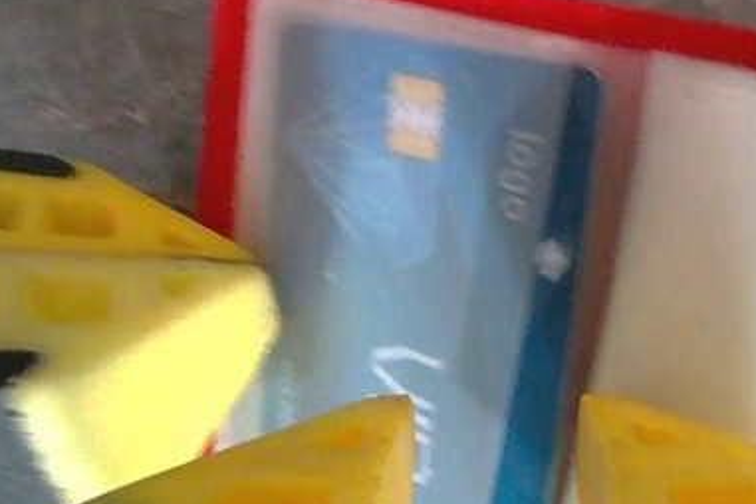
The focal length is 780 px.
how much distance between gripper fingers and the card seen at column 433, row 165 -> approx. 3.5 cm
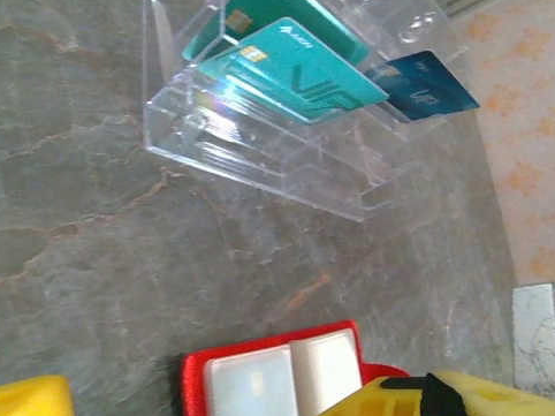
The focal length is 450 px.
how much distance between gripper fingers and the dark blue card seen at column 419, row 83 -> approx. 23.6 cm
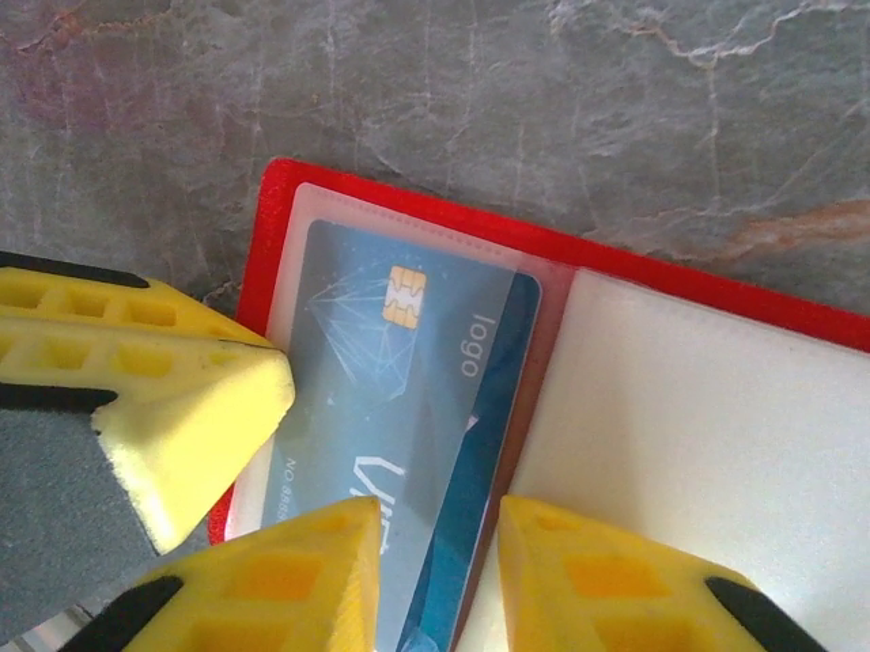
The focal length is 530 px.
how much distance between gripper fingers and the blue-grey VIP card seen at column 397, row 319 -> approx. 3.9 cm
